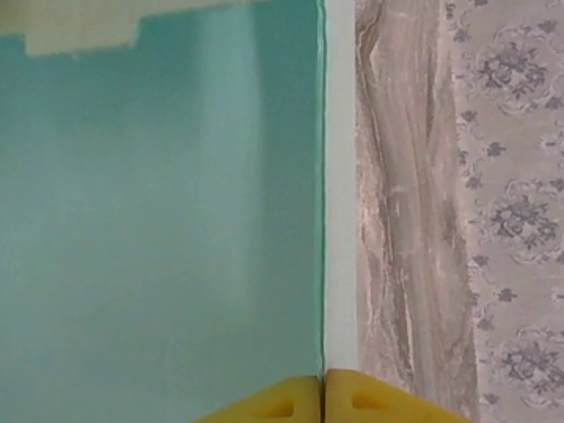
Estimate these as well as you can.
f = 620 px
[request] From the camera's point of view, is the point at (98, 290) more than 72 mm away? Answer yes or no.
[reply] Yes.
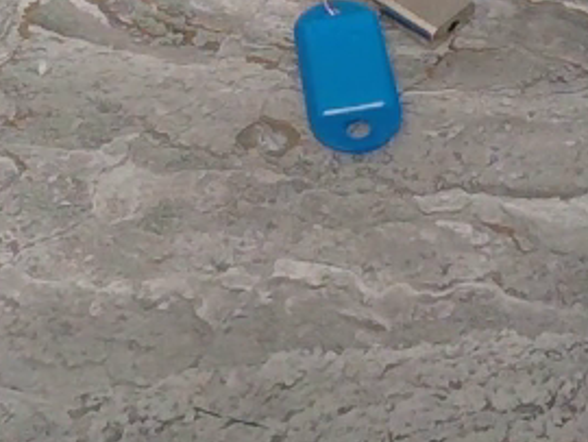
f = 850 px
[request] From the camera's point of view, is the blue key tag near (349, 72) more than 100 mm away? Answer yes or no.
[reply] Yes.
